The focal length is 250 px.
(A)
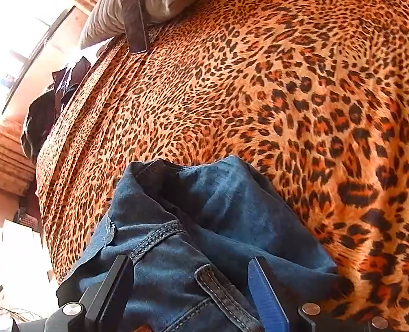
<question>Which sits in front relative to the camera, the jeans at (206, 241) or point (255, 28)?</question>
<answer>The jeans at (206, 241) is nearer the lens.</answer>
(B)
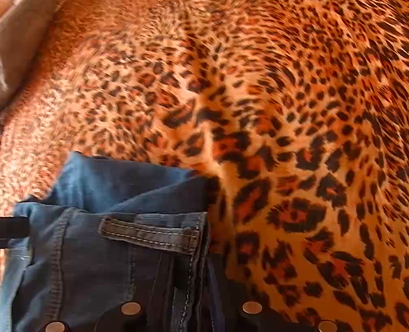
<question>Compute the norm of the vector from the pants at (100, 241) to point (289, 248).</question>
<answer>Around 105 mm, point to point.</answer>
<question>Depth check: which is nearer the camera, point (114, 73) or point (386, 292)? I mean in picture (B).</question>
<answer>Should be point (386, 292).</answer>
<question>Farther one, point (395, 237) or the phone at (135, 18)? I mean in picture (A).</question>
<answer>The phone at (135, 18) is further away.</answer>
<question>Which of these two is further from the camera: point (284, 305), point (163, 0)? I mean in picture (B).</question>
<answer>I think point (163, 0).</answer>
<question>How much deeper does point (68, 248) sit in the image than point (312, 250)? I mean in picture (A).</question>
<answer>Point (68, 248) sits 208 mm further back.</answer>
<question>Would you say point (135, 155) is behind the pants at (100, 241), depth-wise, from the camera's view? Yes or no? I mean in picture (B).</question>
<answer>yes</answer>
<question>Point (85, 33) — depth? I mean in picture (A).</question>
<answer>It's roughly 625 mm from the lens.</answer>
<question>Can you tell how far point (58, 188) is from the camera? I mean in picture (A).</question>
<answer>469 mm.</answer>
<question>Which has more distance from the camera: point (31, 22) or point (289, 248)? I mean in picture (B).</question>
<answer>Point (31, 22) is further away.</answer>
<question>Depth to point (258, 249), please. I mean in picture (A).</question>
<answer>It's roughly 151 mm from the lens.</answer>
